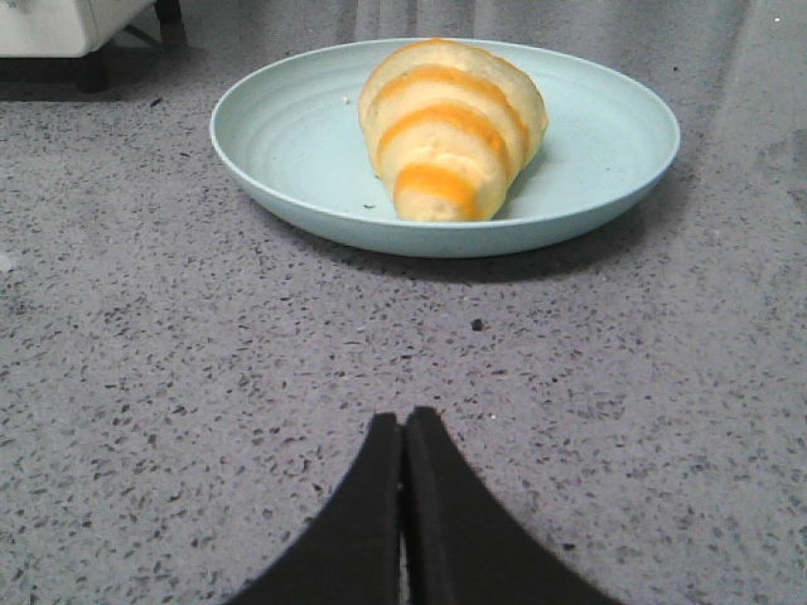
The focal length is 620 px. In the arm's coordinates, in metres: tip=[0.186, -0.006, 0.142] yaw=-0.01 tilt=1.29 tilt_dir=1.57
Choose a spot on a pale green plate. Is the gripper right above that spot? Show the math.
Pale green plate: pixel (278, 138)
Spot straight below the gripper: (416, 562)
Error right in the image ≈ -0.061 m
Error up in the image ≈ 0.209 m
Image right, in the arm's axes = (cos(yaw), sin(yaw)) = (cos(-0.01), sin(-0.01)) = (1.000, -0.010)
Image up, in the arm's axes = (-sin(yaw), cos(yaw)) = (0.010, 1.000)
Move = error right × image right + error up × image up = -0.061 × (1.000, -0.010) + 0.209 × (0.010, 1.000) = (-0.059, 0.210) m
New position = tip + move = (0.186, -0.006) + (-0.059, 0.210) = (0.127, 0.204) m
Length of the move = √((-0.059)² + 0.210²) = 0.218 m
Lined up (within 0.02 m)? 0.218 ≥ 0.02, so no
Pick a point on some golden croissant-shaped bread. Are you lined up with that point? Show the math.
Golden croissant-shaped bread: pixel (453, 127)
Spot straight below the gripper: (416, 562)
Error right in the image ≈ 0.019 m
Error up in the image ≈ 0.147 m
Image right, in the arm's axes = (cos(yaw), sin(yaw)) = (cos(-0.01), sin(-0.01)) = (1.000, -0.010)
Image up, in the arm's axes = (-sin(yaw), cos(yaw)) = (0.010, 1.000)
Move = error right × image right + error up × image up = 0.019 × (1.000, -0.010) + 0.147 × (0.010, 1.000) = (0.020, 0.147) m
New position = tip + move = (0.186, -0.006) + (0.020, 0.147) = (0.206, 0.141) m
Length of the move = √(0.020² + 0.147²) = 0.148 m
Lined up (within 0.02 m)? 0.148 ≥ 0.02, so no
